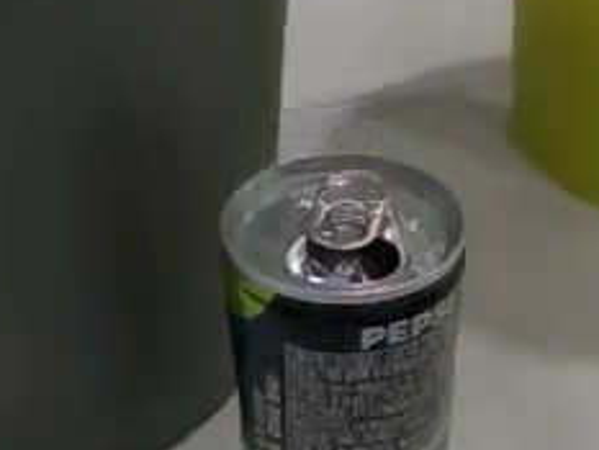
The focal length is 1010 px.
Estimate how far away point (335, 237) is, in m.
0.212
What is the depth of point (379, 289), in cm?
19.9
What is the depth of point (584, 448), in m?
0.299
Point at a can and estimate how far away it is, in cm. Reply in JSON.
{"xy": [345, 379], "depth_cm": 20.8}
